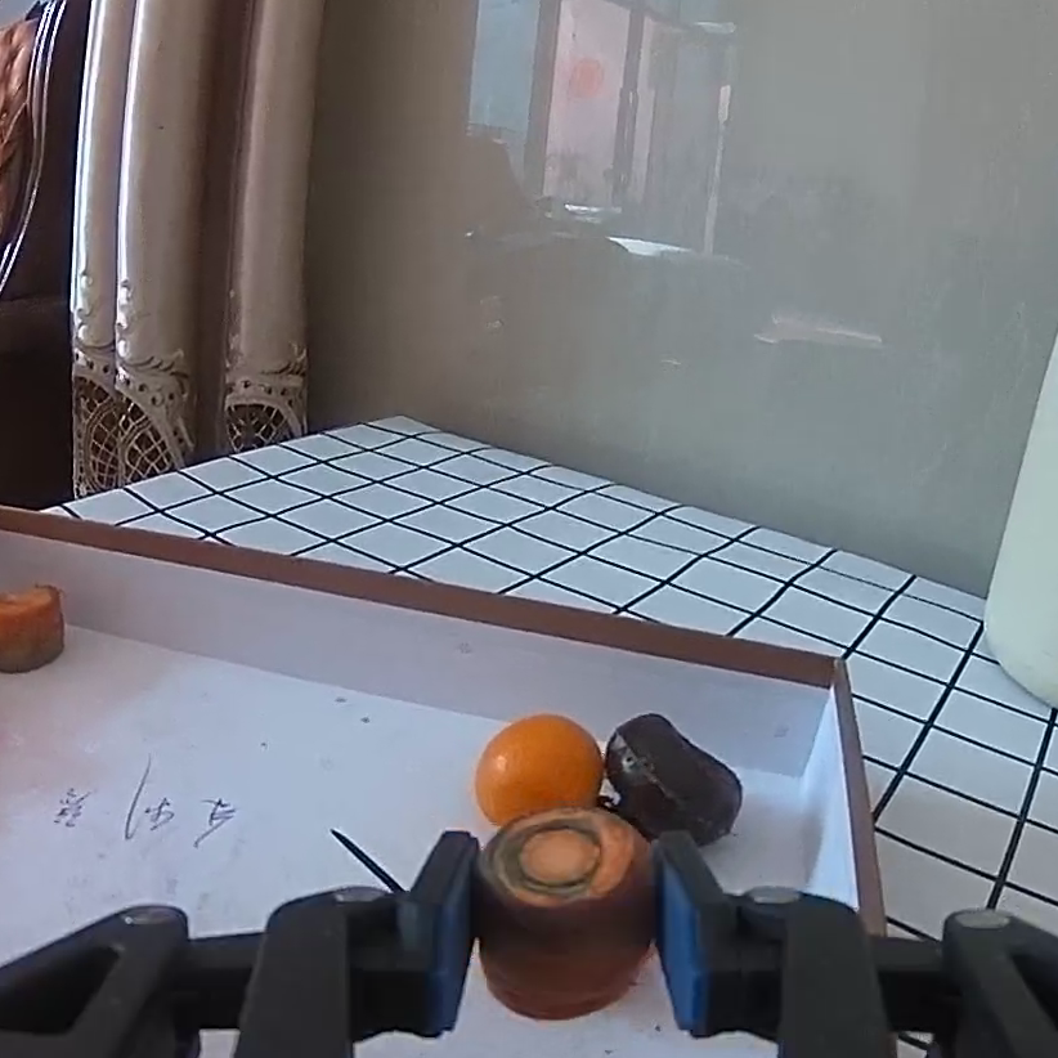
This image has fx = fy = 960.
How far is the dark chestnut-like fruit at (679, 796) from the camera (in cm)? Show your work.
Actual span ≈ 4.3 cm
Opposite edges: (608, 740), (726, 833)
Span in the image = √((726 − 608)² + (833 − 740)²) = 150 px
Depth = focal length × actual span / span in the image = 960 × 4.3 / 150 = 27.5 cm
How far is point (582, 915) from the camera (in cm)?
12.4
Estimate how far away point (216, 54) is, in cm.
57.3
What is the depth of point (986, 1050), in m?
0.071
